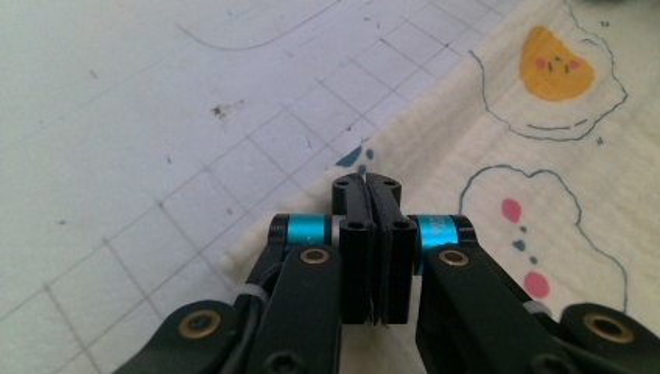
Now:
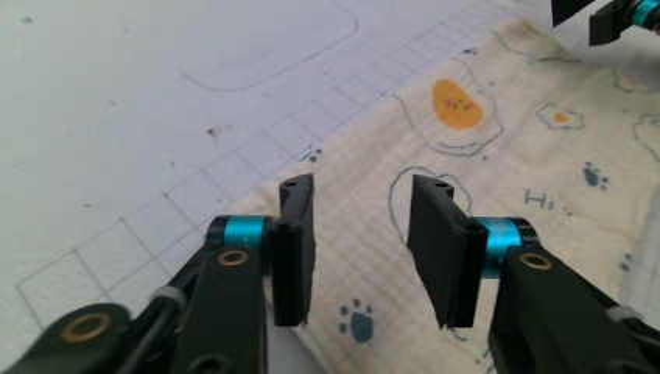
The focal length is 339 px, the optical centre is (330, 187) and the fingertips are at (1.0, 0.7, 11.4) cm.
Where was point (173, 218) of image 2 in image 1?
[170, 239]
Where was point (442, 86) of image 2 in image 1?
[534, 38]
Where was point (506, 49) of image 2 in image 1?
out of view
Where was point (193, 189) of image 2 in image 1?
[196, 195]
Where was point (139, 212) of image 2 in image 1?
[127, 231]
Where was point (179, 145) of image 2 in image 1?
[177, 132]
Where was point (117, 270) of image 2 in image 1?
[100, 316]
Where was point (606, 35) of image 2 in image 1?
out of view
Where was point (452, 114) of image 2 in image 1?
[546, 80]
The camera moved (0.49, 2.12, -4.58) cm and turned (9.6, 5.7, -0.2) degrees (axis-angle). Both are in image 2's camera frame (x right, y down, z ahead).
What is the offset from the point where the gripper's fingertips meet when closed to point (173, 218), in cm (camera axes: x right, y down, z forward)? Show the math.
Same point in image 1: (170, 239)
Lens distortion: small
Corrected for the turn = (170, 239) rotated by (-9.6, -5.7, 0.2) degrees = (118, 303)
Parallax in y = 303 - 218 = 85 px
Pixels from centre = 303 - 187 = 116 px
Depth = (focal length × move down - pixels from centre × move ahead) / parallax = (339 × 2.12 - 116 × (-4.58)) / 85 = (718.68 - (-531.28)) / 85 = 1249.96 / 85 = 14.7 cm
Right of the camera = (x - centre x) × depth / focal length = (173 - 330) × 14.7 / 339 = -6.8 cm
Down from the camera = (y - centre y) × depth / focal length = (218 - 187) × 14.7 / 339 = 1.3 cm
From the fingertips = (right, down, depth) - fingertips = (-6.8, 1.3, 14.7) - (1.0, 0.7, 11.4) = (-7.8, 0.6, 3.3) cm
Is that point where the fingertips would close? no
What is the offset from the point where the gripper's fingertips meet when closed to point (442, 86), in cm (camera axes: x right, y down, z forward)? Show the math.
Same point in image 1: (534, 38)
Lens distortion: small
Corrected for the turn = (534, 38) rotated by (-9.6, -5.7, 0.2) degrees = (481, 108)
Parallax in x = 481 - 442 = 39 px
Pixels from centre = 481 - 330 = 151 px
Depth = (focal length × move right - pixels from centre × move ahead) / parallax = (339 × 0.49 - 151 × (-4.58)) / 39 = (166.11 - (-691.58)) / 39 = 857.69 / 39 = 22.0 cm
Right of the camera = (x - centre x) × depth / focal length = (442 - 330) × 22.0 / 339 = 7.3 cm
Down from the camera = (y - centre y) × depth / focal length = (86 - 187) × 22.0 / 339 = -6.6 cm
From the fingertips = (right, down, depth) - fingertips = (7.3, -6.6, 22.0) - (1.0, 0.7, 11.4) = (6.3, -7.3, 10.6) cm
Is that point where the fingertips would close? no
